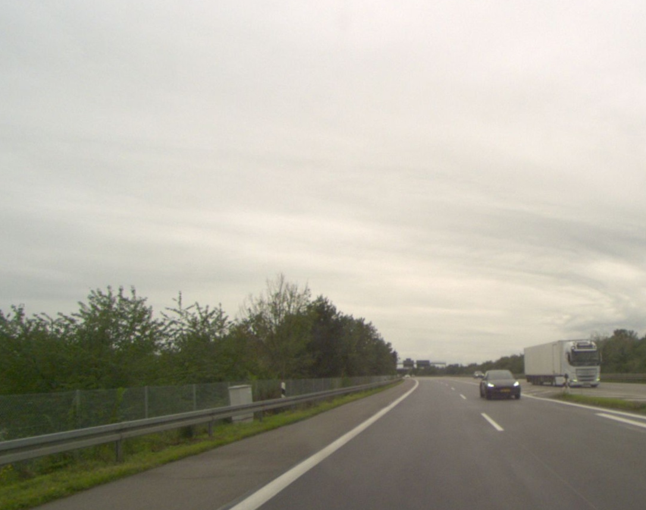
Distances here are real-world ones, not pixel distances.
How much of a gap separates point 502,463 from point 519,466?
45 cm

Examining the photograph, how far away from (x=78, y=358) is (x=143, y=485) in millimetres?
14333

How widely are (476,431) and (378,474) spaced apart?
639 cm

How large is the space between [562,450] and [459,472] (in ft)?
9.30

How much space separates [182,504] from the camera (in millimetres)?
7428

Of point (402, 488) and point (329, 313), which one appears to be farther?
point (329, 313)

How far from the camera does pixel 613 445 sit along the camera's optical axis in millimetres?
9800

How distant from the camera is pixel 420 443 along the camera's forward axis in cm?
1181

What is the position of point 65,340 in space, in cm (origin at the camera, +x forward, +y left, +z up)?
(2431, 997, -364)

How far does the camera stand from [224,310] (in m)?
42.4

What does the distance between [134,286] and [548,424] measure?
60.2ft

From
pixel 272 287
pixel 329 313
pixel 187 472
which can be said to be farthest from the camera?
pixel 329 313

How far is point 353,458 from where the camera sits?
10.3 m

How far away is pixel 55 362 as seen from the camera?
2353 centimetres

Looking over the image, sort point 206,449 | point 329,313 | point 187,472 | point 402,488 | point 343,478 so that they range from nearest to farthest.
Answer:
point 402,488 < point 343,478 < point 187,472 < point 206,449 < point 329,313

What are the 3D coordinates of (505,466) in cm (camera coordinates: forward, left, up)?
(833, -307, -351)

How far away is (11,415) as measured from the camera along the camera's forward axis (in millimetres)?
23397

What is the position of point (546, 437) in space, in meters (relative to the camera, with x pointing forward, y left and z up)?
(11.42, -5.20, -4.14)

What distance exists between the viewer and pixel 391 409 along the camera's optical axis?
23.6 meters

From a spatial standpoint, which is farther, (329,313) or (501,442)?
(329,313)

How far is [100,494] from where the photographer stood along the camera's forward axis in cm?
857

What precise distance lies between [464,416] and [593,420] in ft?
16.0

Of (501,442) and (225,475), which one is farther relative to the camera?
(501,442)
